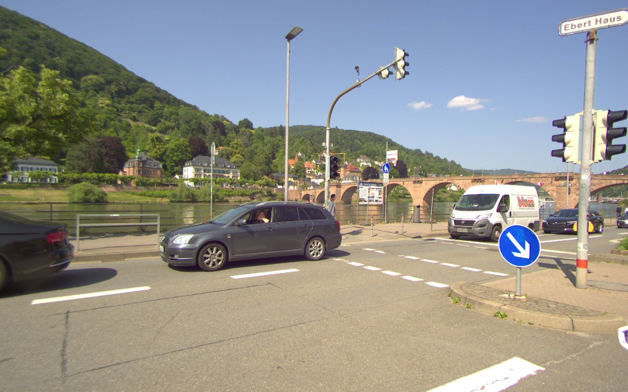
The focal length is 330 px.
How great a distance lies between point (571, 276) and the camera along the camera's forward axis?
20.3 feet

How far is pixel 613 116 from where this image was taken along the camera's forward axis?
5.77 m

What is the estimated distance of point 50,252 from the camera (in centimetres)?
535

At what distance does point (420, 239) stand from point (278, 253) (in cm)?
687

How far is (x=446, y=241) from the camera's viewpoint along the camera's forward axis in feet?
41.2

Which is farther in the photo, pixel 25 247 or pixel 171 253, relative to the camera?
pixel 171 253

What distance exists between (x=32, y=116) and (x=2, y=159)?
5.11ft

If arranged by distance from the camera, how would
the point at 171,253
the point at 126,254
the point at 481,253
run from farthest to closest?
the point at 481,253 → the point at 126,254 → the point at 171,253

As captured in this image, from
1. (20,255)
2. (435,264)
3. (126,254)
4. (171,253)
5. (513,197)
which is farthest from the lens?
(513,197)

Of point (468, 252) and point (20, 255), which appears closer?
point (20, 255)

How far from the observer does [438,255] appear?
30.4 ft

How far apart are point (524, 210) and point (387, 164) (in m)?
7.46

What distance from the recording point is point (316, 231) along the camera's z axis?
341 inches

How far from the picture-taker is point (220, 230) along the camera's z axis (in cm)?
726

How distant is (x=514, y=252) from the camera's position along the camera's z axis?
4.82 meters

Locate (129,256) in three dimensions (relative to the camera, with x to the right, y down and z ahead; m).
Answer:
(-4.81, 1.52, 8.59)

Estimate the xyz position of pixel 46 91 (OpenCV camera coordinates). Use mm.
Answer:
(-7145, -2695, 8860)

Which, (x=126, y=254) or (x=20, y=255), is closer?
(x=20, y=255)

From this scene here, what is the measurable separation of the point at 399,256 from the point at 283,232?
3.37m

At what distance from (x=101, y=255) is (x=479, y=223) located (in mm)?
13415

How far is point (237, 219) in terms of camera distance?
7.44 m

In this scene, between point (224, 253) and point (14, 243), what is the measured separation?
3.48 meters

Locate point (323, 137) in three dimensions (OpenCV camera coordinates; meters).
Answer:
(0.39, -2.23, 13.18)
